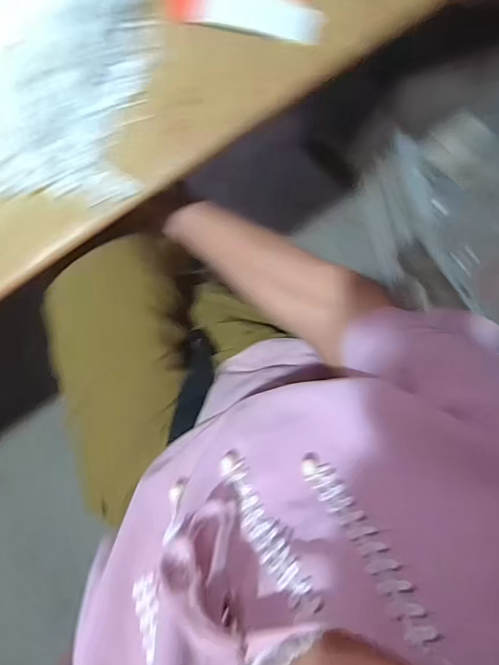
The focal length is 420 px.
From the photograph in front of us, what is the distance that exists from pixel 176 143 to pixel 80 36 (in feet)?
0.33

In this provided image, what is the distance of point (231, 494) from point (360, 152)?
1.15 m

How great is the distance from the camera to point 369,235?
1102mm

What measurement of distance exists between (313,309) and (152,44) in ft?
0.86

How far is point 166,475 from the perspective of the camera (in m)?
0.35

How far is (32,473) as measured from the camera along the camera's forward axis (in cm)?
129.0

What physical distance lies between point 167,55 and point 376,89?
941mm

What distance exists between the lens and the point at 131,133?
0.34 metres

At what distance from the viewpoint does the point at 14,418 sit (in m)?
1.24

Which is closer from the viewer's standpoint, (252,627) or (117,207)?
(252,627)

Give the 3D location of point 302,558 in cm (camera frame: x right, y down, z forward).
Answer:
(2.8, 11.7, 21.8)

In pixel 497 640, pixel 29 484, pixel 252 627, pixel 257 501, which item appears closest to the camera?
pixel 497 640

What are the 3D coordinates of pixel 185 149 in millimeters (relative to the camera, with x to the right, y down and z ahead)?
(-55, -156, 353)

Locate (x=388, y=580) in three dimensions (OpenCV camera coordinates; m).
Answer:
(0.063, 0.113, 0.192)

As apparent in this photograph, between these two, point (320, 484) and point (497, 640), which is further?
point (320, 484)

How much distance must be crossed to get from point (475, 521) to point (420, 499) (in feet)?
0.09

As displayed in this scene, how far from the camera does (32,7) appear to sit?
0.988 feet

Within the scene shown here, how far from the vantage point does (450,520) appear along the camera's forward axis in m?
0.20

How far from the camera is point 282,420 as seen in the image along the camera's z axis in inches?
12.81

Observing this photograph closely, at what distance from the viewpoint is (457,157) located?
0.94 m

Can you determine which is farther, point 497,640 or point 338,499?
point 338,499

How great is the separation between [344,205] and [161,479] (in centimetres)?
108.4

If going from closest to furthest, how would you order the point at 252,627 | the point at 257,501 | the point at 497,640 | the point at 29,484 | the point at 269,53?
the point at 497,640 → the point at 252,627 → the point at 257,501 → the point at 269,53 → the point at 29,484
